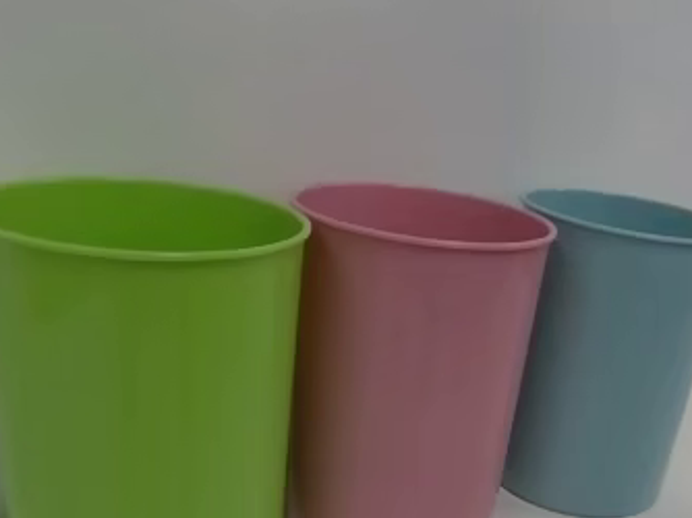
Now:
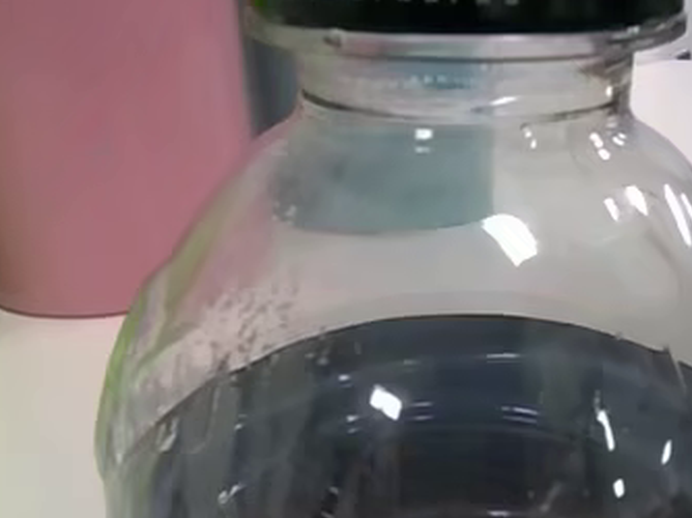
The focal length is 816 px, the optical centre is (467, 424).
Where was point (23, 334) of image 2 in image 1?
out of view
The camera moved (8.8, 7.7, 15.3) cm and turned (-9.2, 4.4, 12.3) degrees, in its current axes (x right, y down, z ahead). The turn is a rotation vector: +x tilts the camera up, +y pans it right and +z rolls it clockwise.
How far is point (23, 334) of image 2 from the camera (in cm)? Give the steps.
Same point in image 1: out of view, so can't triangulate
Estimated depth: about 37.3 cm
